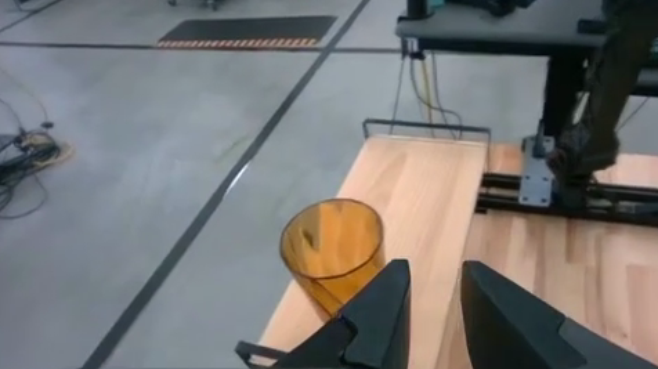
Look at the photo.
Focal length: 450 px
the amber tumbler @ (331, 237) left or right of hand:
Left.
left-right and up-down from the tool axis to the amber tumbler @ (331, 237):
2.8 inches to the left / 4.7 inches down.
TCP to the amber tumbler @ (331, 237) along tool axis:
11.3 inches.
